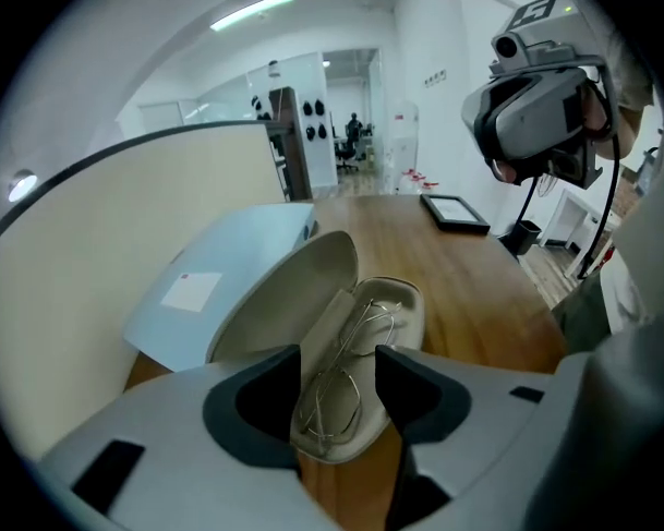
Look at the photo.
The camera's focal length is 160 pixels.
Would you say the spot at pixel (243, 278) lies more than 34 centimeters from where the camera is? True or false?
false
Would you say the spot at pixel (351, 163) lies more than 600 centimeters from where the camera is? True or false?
false
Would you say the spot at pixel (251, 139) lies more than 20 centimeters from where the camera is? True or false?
true
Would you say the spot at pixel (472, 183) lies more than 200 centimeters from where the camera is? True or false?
false
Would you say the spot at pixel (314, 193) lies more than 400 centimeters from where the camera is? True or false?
false
